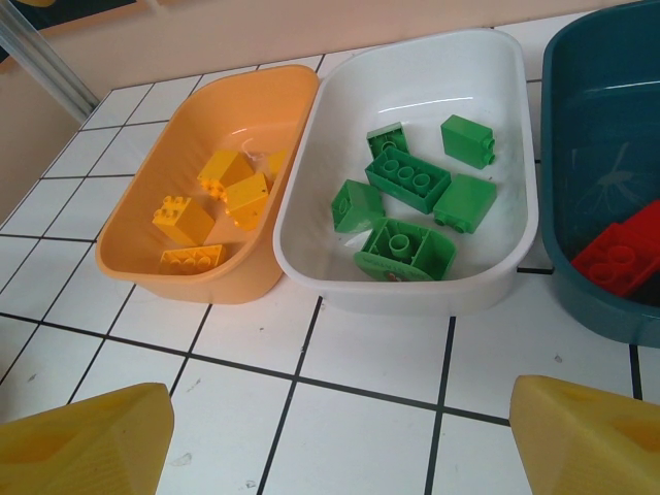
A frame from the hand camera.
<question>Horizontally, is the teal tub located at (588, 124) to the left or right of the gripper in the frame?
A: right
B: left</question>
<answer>A</answer>
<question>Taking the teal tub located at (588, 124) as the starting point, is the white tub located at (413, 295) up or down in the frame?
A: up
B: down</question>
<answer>B</answer>
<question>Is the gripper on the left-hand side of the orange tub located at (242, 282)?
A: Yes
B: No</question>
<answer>B</answer>
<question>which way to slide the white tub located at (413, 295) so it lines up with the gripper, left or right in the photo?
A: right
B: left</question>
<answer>B</answer>
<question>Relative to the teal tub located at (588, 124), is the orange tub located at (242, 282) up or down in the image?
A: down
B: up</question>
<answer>A</answer>
